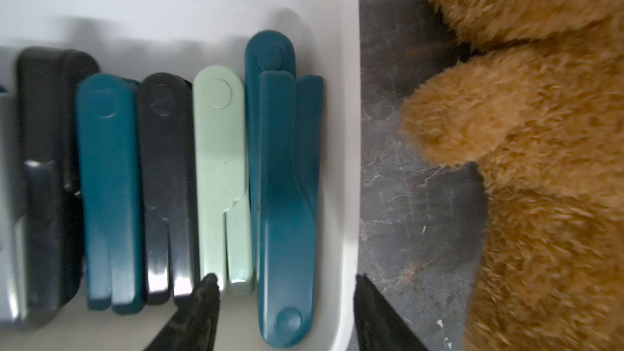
Q1. How far would my fingertips travel in a straight line to get to the dark teal pliers located at <285, 195>? No need to be exact.
A1. 40 millimeters away.

